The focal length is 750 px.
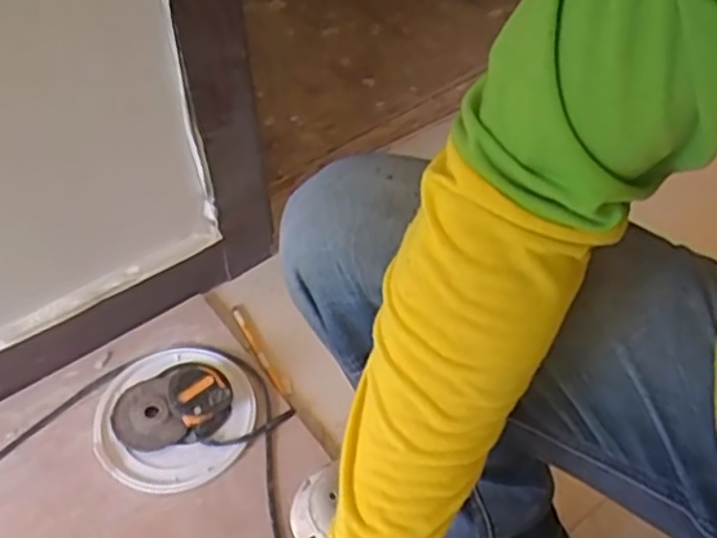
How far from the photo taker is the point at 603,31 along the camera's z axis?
281 millimetres

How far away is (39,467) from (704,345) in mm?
672

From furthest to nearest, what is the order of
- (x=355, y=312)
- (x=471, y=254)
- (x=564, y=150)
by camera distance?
(x=355, y=312), (x=471, y=254), (x=564, y=150)

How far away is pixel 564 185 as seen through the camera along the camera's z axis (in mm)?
322

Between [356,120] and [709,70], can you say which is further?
[356,120]

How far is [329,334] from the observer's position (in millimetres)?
451

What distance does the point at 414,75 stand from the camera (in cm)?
127.1

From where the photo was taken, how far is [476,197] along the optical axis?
0.350 m

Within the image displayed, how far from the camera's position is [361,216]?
0.423m

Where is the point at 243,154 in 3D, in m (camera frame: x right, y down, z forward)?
(-0.128, -0.128, 0.835)

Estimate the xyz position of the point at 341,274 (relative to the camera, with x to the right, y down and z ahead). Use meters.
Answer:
(-0.010, 0.003, 0.424)

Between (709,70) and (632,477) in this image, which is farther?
(632,477)

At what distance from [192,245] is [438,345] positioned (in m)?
0.570

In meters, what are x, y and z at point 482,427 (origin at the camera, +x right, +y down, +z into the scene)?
(0.062, 0.079, 0.373)

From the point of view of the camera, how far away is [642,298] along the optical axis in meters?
0.443

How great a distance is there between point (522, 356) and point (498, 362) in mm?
13

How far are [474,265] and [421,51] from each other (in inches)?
40.36

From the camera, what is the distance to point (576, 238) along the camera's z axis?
36.4 cm

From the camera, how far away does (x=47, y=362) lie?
0.858 metres

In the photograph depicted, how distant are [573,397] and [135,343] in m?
0.591

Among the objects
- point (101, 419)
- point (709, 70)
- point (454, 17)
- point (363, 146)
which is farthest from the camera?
point (454, 17)

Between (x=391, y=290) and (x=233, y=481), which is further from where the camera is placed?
(x=233, y=481)

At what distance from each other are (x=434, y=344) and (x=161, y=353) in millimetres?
575
